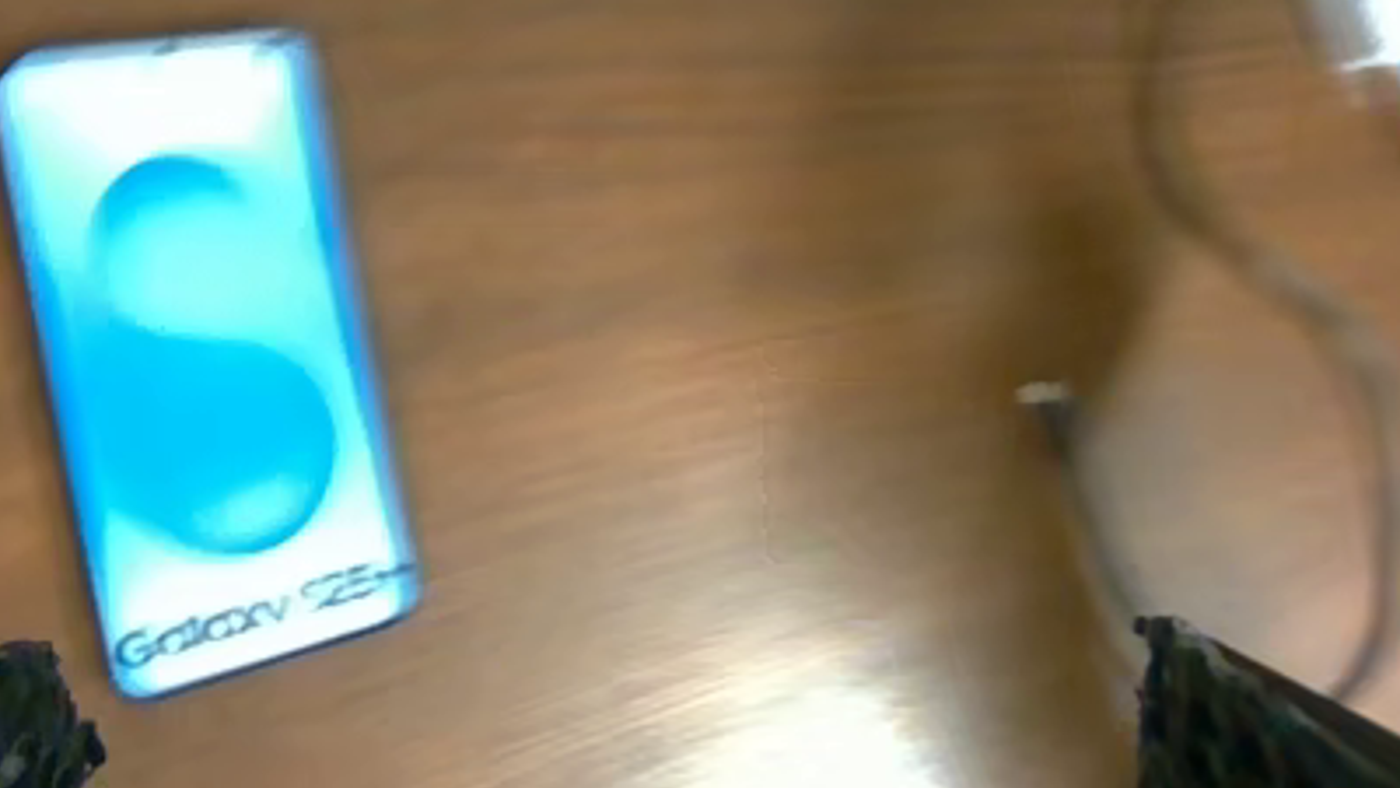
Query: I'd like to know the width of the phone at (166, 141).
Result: That'd be about 3.1 inches.
